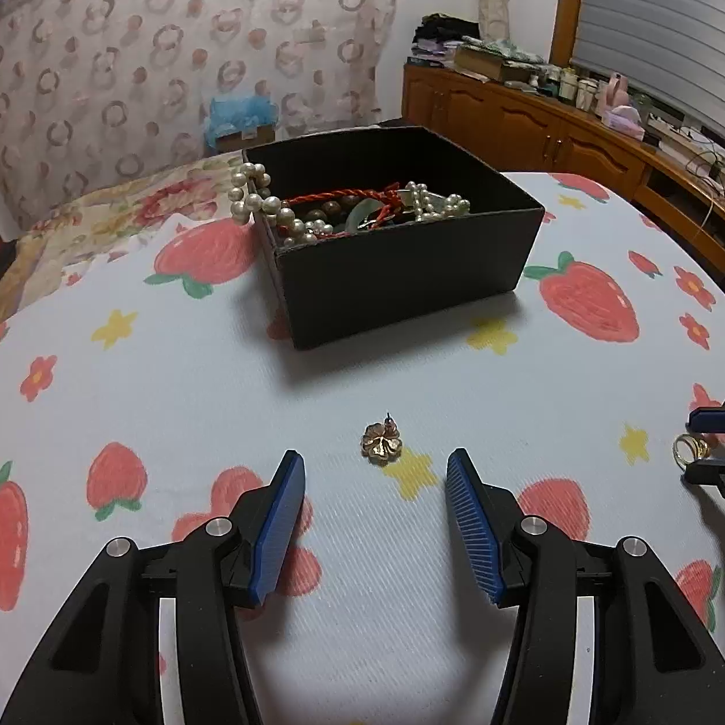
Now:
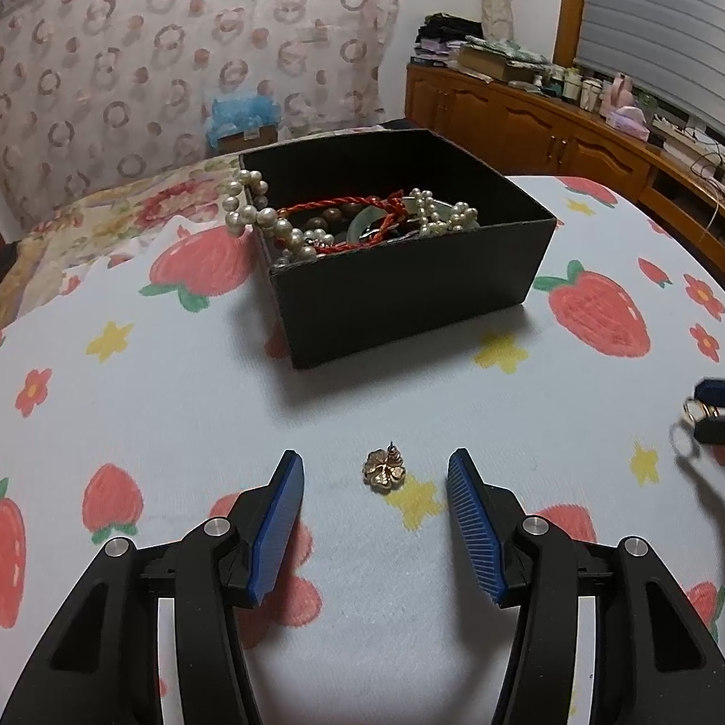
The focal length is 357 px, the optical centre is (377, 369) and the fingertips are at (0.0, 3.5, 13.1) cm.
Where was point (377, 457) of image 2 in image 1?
[374, 429]
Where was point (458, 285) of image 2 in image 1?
[451, 271]
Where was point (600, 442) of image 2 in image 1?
[590, 422]
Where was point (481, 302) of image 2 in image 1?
[473, 289]
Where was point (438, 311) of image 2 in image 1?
[432, 296]
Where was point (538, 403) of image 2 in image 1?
[528, 384]
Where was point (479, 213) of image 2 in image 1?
[471, 204]
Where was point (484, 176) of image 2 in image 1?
[476, 170]
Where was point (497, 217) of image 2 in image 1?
[487, 207]
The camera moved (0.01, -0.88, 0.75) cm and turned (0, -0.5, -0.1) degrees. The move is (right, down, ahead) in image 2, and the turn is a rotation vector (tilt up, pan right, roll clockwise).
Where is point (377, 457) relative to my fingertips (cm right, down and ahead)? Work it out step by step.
Same point in image 1: (374, 429)
Lens distortion: small
With the camera's turn undone = (374, 429) rotated by (0, 0.5, 0.1) degrees = (377, 429)
Disparity in y = 429 - 457 = -28 px
Pixels from centre = 429 - 369 = 60 px
Depth = (focal length · move down - pixels from centre · move ahead) / disparity = (357 · (-0.88) - 60 · 0.75) / (-28) = (-314.16 - 45) / (-28) = -359.16 / (-28) = 12.8 cm
Right of the camera = (x - centre x) · depth / focal length = (377 - 377) · 12.8 / 357 = 0.0 cm
Down from the camera = (y - centre y) · depth / focal length = (457 - 369) · 12.8 / 357 = 3.2 cm
From the fingertips = (right, down, depth) - fingertips = (0.0, 3.2, 12.8) - (0.0, 3.5, 13.1) = (0.0, -0.3, -0.3) cm
If I closed now, would that point be between the fingertips? yes
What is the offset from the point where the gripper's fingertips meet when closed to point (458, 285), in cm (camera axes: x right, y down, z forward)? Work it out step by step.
Same point in image 1: (451, 271)
Lens distortion: too large to triangulate
Estimated depth ≈ 14.8 cm
Right of the camera ≈ 3.5 cm
Down from the camera ≈ -3.6 cm
From the fingertips = (right, down, depth) - fingertips = (3.5, -3.6, 14.8) - (0.0, 3.5, 13.1) = (3.5, -7.1, 1.7) cm
If I closed now, would that point be between the fingertips? no
